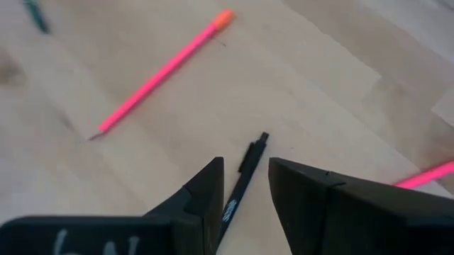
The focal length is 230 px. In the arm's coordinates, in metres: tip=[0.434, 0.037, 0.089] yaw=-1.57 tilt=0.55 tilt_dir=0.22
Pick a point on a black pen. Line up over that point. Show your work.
Black pen: pixel (244, 176)
Going straight down, the gripper lands at: (252, 168)
Offset right in the image ≈ -0.008 m
Offset up in the image ≈ -0.007 m
Image right, in the arm's axes = (cos(yaw), sin(yaw)) = (cos(-1.57), sin(-1.57)) = (0.001, -1.000)
Image up, in the arm's axes = (-sin(yaw), cos(yaw)) = (1.000, 0.001)
Move = offset right × image right + offset up × image up = -0.008 × (0.001, -1.000) + (-0.007) × (1.000, 0.001) = (-0.007, 0.008) m
Target = tip + move = (0.434, 0.037) + (-0.007, 0.008) = (0.427, 0.045) m
Length of the move = √((-0.007)² + 0.008²) = 0.011 m
Lined up to begin with (within 0.02 m)? 0.011 < 0.02, so yes
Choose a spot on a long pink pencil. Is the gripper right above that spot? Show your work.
Long pink pencil: pixel (159, 74)
Going straight down, the gripper lands at: (252, 168)
Offset right in the image ≈ -0.091 m
Offset up in the image ≈ 0.093 m
Image right, in the arm's axes = (cos(yaw), sin(yaw)) = (cos(-1.57), sin(-1.57)) = (0.001, -1.000)
Image up, in the arm's axes = (-sin(yaw), cos(yaw)) = (1.000, 0.001)
Move = offset right × image right + offset up × image up = -0.091 × (0.001, -1.000) + 0.093 × (1.000, 0.001) = (0.093, 0.091) m
Target = tip + move = (0.434, 0.037) + (0.093, 0.091) = (0.527, 0.128) m
Length of the move = √(0.093² + 0.091²) = 0.130 m
Lined up (within 0.02 m)? 0.130 ≥ 0.02, so no
